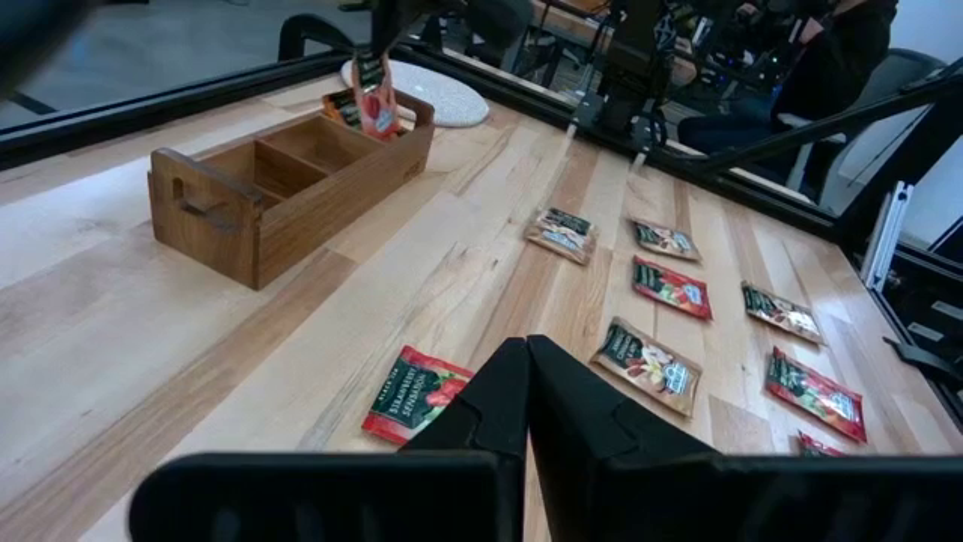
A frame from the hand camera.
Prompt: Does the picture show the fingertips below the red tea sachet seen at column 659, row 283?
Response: Yes.

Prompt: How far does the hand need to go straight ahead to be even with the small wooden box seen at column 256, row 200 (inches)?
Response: Looks like 6.5 inches.

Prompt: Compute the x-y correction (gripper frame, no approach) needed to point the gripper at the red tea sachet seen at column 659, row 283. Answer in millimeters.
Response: Go 149 millimeters right and 104 millimeters down.

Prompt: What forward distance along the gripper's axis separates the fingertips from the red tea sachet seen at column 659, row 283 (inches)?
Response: Close to 12.6 inches.

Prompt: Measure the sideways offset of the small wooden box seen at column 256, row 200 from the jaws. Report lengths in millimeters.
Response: About 135 millimeters left.

